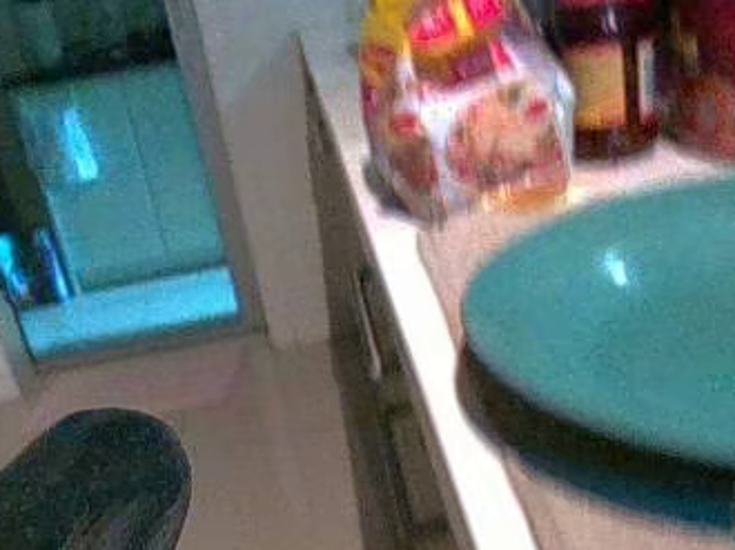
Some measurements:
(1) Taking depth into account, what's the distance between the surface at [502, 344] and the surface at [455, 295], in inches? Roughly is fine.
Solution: 5
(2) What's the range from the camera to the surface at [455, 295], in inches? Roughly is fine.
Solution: 16
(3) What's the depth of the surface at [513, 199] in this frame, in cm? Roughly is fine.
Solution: 50
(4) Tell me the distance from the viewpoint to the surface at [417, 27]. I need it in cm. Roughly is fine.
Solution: 49
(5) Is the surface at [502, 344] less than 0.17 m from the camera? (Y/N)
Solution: N
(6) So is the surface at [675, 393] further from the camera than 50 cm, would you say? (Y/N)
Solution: N
